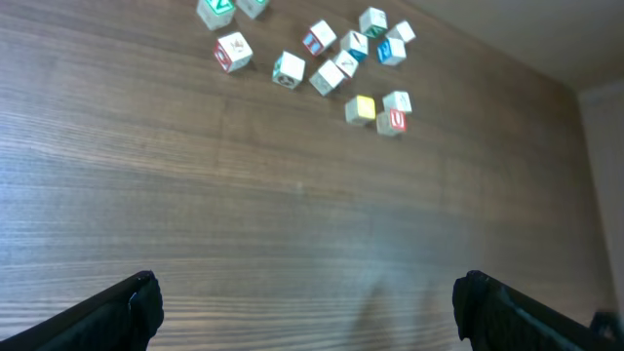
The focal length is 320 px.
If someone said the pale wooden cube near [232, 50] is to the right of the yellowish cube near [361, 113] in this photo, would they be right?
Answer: no
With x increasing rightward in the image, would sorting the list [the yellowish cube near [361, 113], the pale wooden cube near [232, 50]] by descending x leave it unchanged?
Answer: yes
